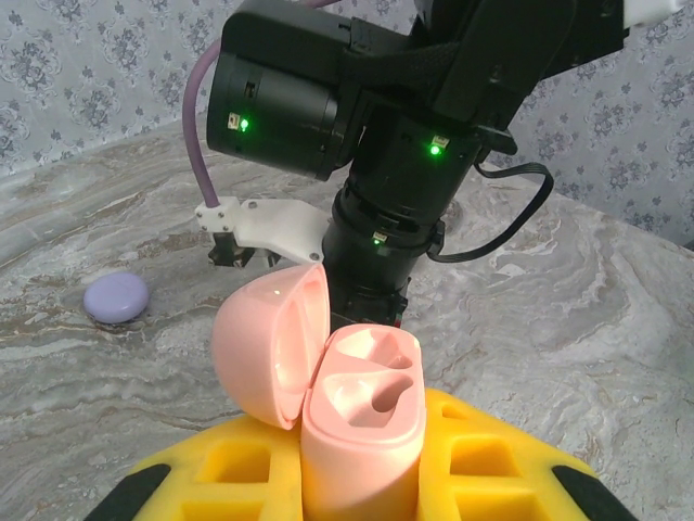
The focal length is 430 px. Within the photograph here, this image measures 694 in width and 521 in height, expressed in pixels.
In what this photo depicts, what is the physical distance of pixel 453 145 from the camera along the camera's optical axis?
0.178m

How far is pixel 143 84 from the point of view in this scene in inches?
22.75

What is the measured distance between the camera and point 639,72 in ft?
1.829

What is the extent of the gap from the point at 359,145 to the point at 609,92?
56.6cm

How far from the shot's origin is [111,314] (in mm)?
343

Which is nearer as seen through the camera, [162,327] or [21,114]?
[162,327]

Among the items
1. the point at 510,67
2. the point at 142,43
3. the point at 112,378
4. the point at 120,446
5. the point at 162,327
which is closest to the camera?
the point at 510,67

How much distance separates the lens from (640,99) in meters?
0.571

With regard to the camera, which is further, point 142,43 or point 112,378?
point 142,43

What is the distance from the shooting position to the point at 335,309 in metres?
0.233

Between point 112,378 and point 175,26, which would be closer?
point 112,378

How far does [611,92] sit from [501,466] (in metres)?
0.682

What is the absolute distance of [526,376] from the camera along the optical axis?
365 millimetres

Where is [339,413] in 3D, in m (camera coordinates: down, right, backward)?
(0.024, -0.001, -0.067)

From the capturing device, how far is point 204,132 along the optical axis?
2.022ft

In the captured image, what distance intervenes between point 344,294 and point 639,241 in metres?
0.506

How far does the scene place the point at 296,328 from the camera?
0.225 ft

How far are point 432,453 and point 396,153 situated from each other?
14.4 centimetres

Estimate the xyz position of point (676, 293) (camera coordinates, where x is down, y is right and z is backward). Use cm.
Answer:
(3.8, 38.1, -48.4)

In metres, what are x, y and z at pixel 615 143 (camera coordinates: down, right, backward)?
(-0.170, 0.394, -0.613)

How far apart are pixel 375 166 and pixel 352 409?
0.141 metres

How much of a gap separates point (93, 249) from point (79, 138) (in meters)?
0.216

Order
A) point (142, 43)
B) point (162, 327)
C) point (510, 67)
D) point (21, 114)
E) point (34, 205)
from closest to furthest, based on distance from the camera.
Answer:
point (510, 67), point (162, 327), point (34, 205), point (21, 114), point (142, 43)
